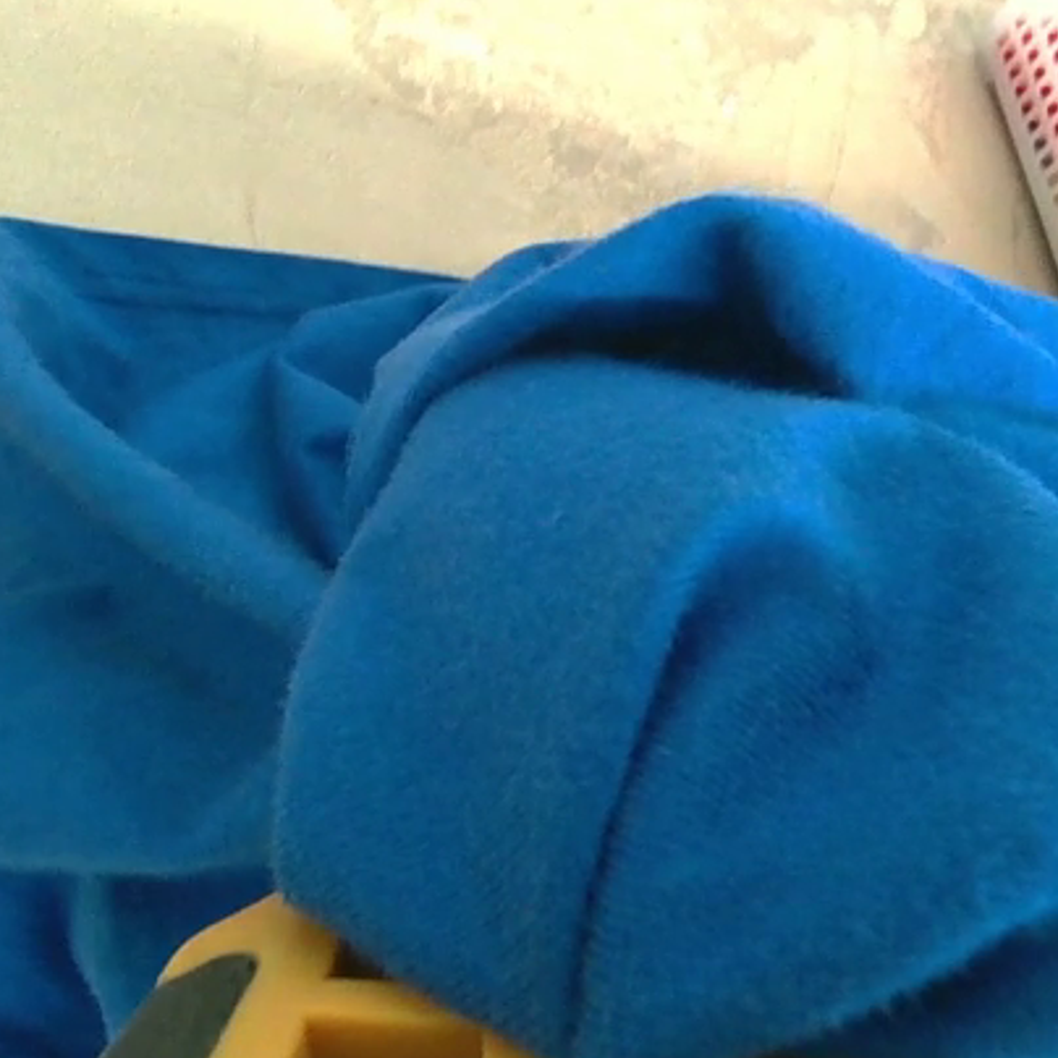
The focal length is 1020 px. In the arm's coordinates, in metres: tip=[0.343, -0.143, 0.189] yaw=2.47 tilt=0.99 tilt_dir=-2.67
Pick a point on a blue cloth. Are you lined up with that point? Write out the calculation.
Blue cloth: pixel (786, 752)
Going straight down, the gripper lands at: (574, 829)
Offset right in the picture ≈ -0.010 m, after correcting for the viewing angle (in raw pixels, the point is right of the landing spot)
Offset up in the picture ≈ 0.003 m
Picture right, in the arm's axes = (cos(yaw), sin(yaw)) = (cos(2.47), sin(2.47)) = (-0.783, 0.622)
Picture up, in the arm's axes = (-sin(yaw), cos(yaw)) = (-0.622, -0.783)
Move = offset right × picture right + offset up × picture up = -0.010 × (-0.783, 0.622) + 0.003 × (-0.622, -0.783) = (0.006, -0.009) m
New position = tip + move = (0.343, -0.143) + (0.006, -0.009) = (0.349, -0.152) m
Length of the move = √(0.006² + (-0.009)²) = 0.011 m
Lined up (within 0.02 m)? 0.011 < 0.02, so yes
